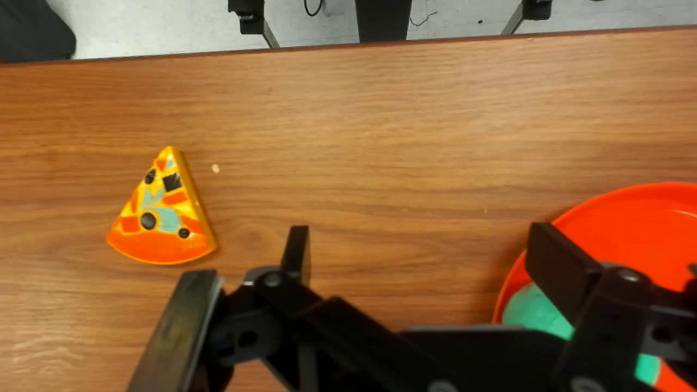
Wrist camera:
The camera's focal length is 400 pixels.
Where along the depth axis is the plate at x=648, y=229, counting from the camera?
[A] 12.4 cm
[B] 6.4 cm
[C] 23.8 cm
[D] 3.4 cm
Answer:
[C]
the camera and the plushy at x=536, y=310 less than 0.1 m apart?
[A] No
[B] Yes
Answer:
[A]
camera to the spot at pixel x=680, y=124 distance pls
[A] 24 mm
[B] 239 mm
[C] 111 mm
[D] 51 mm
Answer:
[B]
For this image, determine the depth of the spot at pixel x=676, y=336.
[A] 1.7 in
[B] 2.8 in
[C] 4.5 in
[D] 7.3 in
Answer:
[C]
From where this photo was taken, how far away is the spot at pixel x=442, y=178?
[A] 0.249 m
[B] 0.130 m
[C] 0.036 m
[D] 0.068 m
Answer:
[A]
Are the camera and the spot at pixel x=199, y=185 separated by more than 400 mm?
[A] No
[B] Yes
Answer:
[A]
